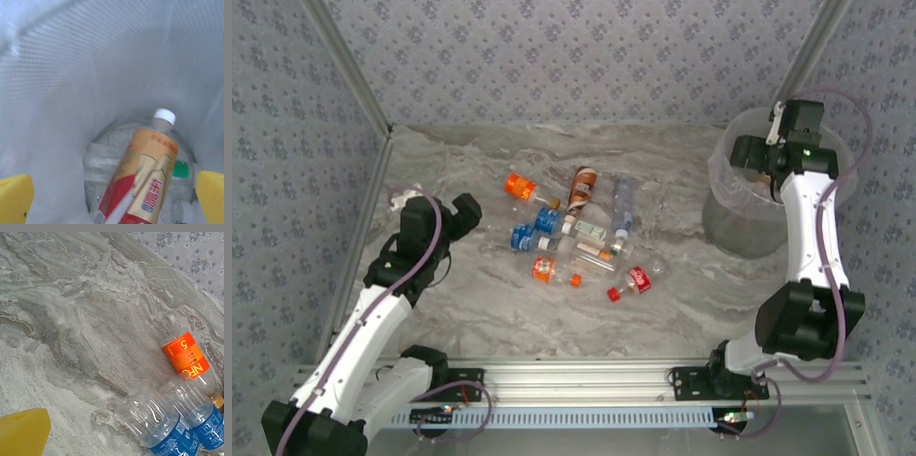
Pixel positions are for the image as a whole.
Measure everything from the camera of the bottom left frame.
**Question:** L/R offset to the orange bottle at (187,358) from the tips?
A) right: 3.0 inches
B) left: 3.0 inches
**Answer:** A) right: 3.0 inches

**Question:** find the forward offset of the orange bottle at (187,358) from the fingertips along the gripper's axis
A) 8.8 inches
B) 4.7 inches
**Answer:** A) 8.8 inches

